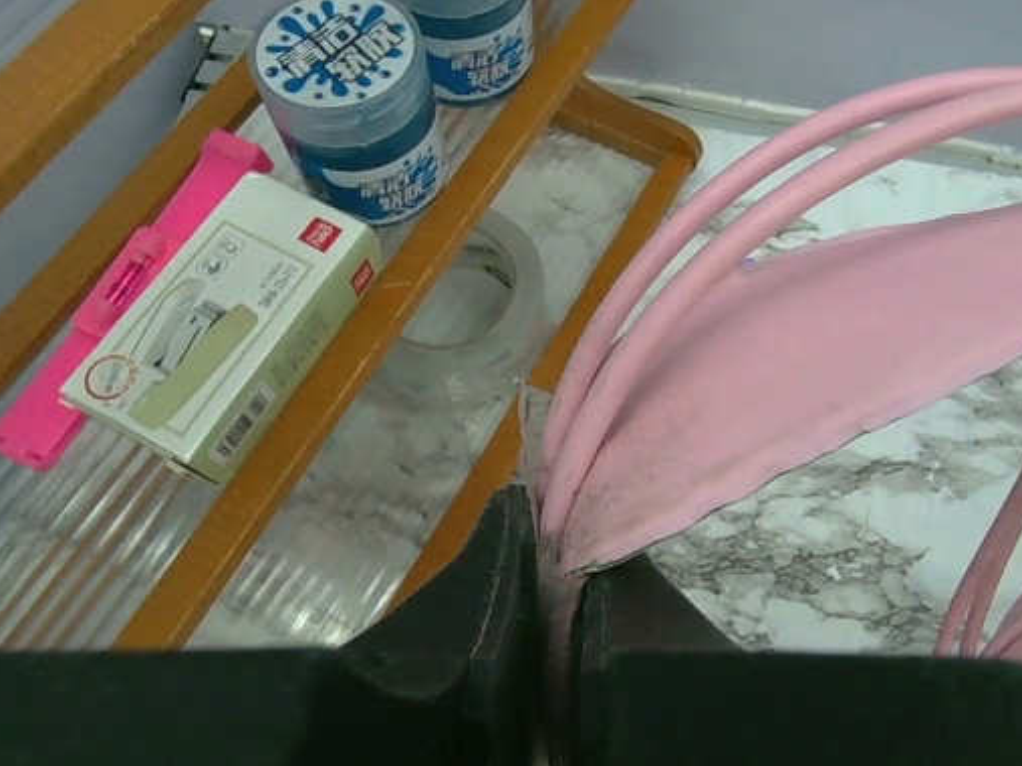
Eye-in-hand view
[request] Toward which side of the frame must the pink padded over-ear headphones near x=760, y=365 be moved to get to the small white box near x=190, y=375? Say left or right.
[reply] left
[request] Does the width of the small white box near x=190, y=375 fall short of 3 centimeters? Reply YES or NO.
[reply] NO
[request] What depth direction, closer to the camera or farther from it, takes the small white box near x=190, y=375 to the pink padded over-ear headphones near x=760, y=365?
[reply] closer
